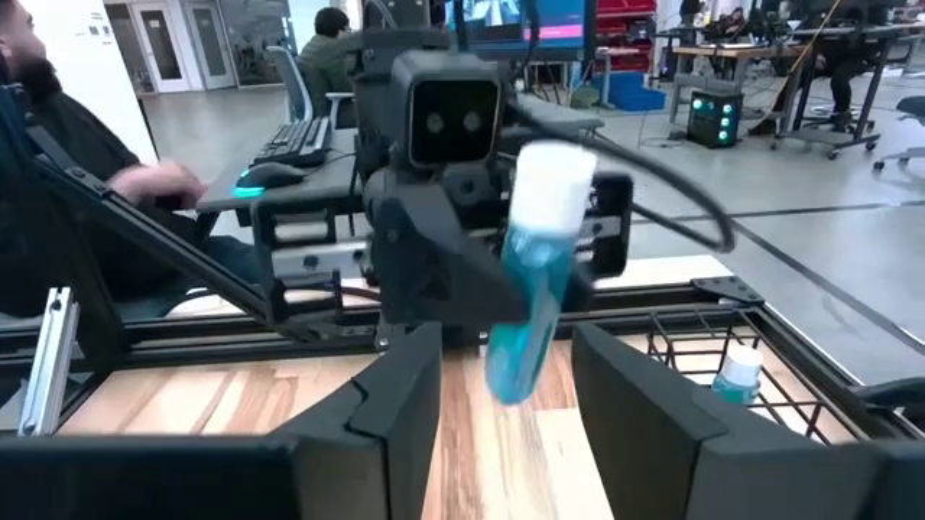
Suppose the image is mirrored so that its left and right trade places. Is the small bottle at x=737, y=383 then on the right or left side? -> Left
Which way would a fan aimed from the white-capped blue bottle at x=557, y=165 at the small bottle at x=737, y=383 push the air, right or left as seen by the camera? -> Right
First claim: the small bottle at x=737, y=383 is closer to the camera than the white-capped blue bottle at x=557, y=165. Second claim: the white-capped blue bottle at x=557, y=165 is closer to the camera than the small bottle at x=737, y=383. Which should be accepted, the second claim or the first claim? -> The second claim
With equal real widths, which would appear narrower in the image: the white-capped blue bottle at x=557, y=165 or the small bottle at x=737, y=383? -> The small bottle
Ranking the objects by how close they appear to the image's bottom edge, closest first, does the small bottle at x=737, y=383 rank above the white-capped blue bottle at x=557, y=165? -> Yes
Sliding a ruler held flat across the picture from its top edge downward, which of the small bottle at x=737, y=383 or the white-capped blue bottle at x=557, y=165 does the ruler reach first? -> The white-capped blue bottle
